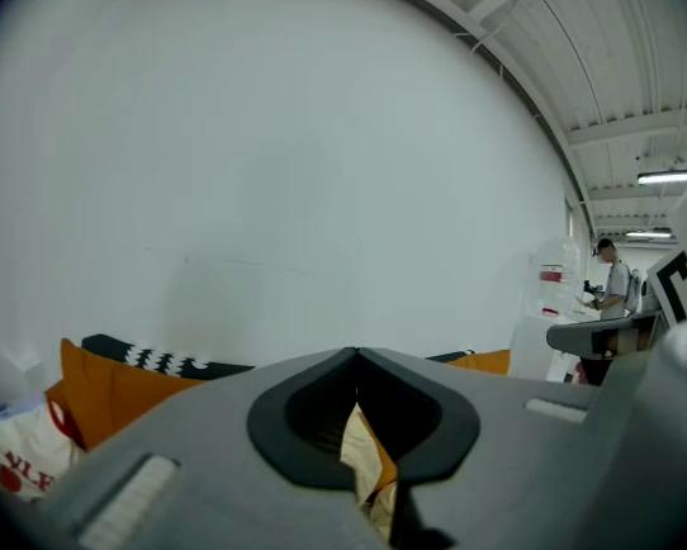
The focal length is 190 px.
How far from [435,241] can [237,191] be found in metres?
0.677

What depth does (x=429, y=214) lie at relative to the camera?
0.649 meters

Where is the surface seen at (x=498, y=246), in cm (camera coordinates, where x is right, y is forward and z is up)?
(82.7, 83.5, 13.6)

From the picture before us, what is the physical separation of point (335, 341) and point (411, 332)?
29.3 centimetres

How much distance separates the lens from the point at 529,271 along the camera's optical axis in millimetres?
1020

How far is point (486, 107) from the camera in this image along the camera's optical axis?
743 mm

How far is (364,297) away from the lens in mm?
597

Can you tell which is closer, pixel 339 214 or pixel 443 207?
pixel 339 214

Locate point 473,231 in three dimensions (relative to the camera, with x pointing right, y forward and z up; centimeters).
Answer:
(59.1, 74.8, 19.0)

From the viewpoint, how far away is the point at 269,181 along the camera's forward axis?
46.4cm

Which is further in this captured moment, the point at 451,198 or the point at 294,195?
the point at 451,198

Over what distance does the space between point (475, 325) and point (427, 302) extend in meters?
0.390

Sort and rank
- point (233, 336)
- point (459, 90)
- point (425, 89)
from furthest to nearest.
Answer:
point (459, 90), point (425, 89), point (233, 336)

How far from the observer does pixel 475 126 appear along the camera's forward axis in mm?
714

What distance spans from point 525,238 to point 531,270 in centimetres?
26.2

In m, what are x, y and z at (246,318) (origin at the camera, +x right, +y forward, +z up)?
(-0.261, 0.489, -0.121)

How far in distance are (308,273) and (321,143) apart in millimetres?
387

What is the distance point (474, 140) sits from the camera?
714 mm

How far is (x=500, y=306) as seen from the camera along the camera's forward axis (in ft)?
2.942

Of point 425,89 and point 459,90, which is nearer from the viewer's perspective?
point 425,89

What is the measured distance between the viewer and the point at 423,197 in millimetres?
633

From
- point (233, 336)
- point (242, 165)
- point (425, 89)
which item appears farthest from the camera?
point (425, 89)

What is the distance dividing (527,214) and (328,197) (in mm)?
1412
